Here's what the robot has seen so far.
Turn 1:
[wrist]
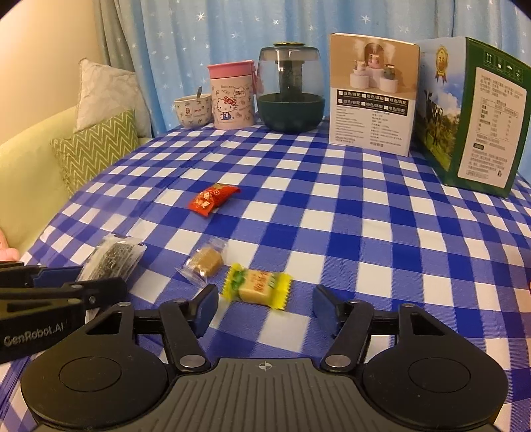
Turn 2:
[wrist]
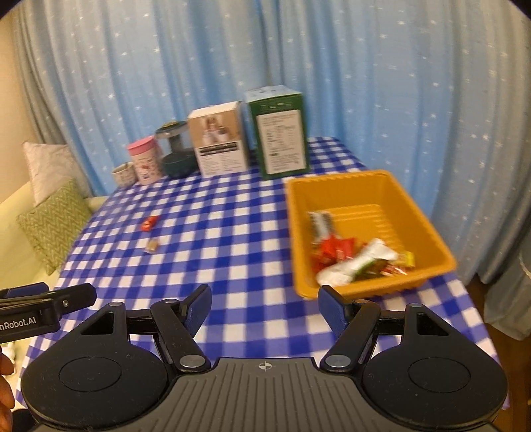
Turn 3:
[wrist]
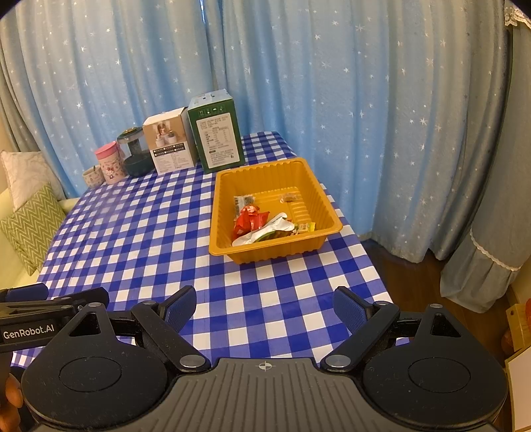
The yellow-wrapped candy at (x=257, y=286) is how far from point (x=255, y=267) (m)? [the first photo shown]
Approx. 0.027 m

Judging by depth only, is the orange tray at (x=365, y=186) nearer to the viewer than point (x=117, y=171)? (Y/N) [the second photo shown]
Y

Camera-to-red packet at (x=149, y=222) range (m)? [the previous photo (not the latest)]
Approx. 0.517 m

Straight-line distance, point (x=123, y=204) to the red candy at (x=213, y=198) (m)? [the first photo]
Approx. 0.130 m

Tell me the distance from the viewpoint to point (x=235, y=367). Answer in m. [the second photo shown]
Approx. 0.055 m

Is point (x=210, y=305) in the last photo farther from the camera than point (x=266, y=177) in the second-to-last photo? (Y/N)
N

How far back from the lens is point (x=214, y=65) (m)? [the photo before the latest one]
Approx. 0.774 m

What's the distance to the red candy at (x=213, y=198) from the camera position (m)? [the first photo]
Approx. 0.234 m

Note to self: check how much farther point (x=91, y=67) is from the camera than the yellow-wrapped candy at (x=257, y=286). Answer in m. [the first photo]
Approx. 0.601 m

